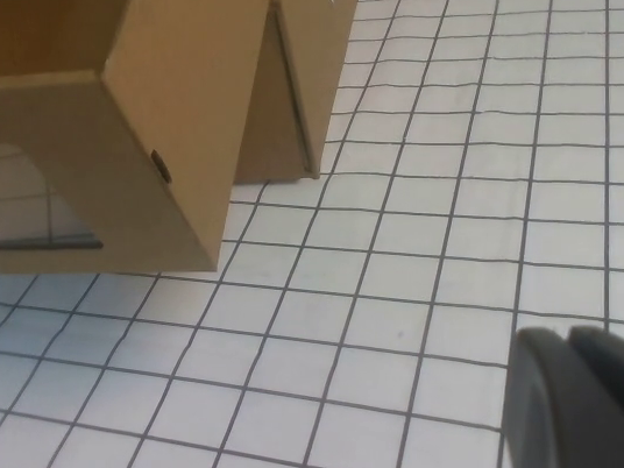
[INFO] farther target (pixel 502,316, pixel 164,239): pixel 502,316
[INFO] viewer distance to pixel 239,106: 36.6 centimetres
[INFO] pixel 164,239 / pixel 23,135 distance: 7.7 centimetres
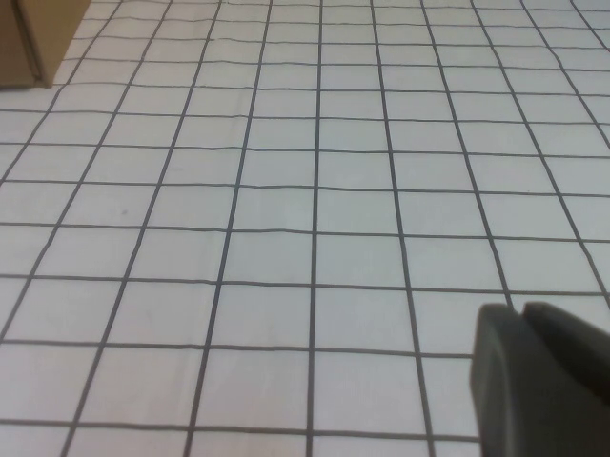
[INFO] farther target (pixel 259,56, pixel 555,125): pixel 259,56
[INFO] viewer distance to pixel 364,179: 35.3 centimetres
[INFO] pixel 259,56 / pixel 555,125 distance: 23.1 centimetres
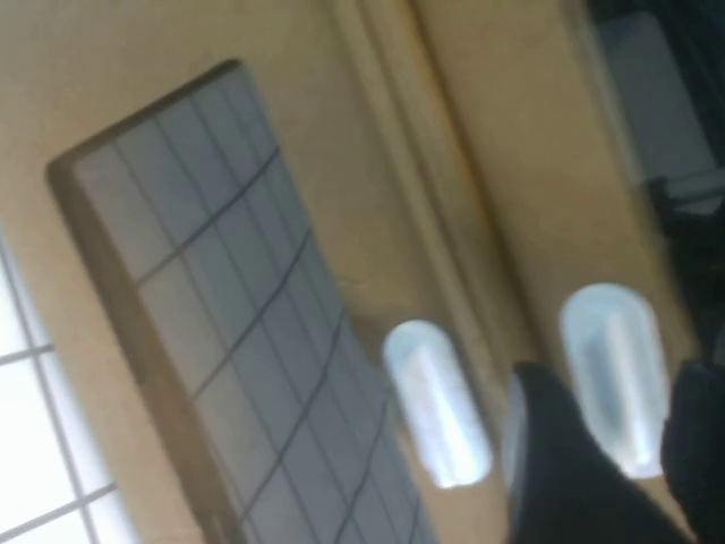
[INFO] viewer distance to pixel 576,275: 12.8 centimetres
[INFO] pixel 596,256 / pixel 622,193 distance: 1.2 centimetres
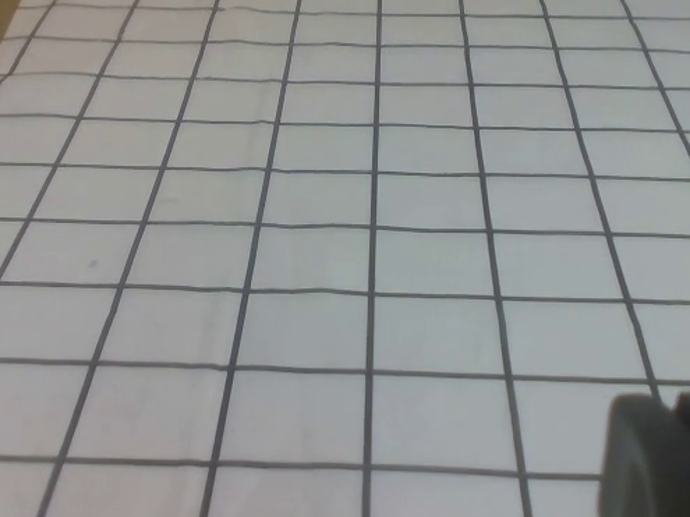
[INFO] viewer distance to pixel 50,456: 26.3 centimetres
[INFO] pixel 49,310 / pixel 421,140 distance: 18.4 centimetres
